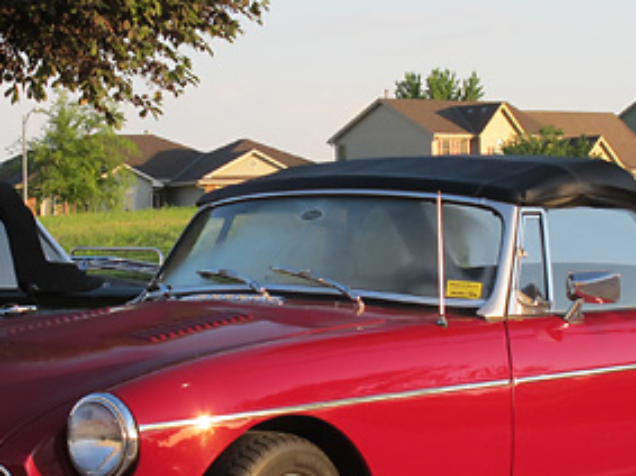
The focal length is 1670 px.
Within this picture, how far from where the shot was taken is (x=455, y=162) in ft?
21.2

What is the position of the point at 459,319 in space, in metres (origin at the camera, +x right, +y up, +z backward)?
(0.48, -0.28, -5.70)

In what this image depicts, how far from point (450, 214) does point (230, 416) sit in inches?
63.9

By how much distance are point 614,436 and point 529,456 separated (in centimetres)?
47

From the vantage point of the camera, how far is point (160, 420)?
4606mm

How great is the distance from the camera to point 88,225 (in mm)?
69036

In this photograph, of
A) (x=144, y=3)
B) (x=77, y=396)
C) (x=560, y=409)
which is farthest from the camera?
(x=144, y=3)

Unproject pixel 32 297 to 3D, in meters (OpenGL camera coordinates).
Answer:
(-1.44, -0.30, -8.39)

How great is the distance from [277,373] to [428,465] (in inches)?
27.1

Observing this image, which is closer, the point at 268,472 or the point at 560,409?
the point at 268,472

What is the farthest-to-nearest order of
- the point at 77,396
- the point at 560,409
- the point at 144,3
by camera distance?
1. the point at 144,3
2. the point at 560,409
3. the point at 77,396

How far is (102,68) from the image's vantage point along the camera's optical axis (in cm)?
1608

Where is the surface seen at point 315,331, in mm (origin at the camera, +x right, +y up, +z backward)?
(-7, -297, -5314)

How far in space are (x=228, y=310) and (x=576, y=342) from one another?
4.06 ft

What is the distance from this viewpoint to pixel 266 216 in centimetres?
635

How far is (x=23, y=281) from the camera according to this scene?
27.8ft

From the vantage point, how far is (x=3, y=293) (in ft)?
27.3

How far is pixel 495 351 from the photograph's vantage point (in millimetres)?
5594

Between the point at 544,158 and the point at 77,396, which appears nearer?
the point at 77,396

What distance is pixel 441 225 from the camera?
5.99 metres

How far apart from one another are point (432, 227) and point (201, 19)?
10.3 metres

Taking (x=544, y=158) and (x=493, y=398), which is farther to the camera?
(x=544, y=158)

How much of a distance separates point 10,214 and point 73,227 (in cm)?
6092
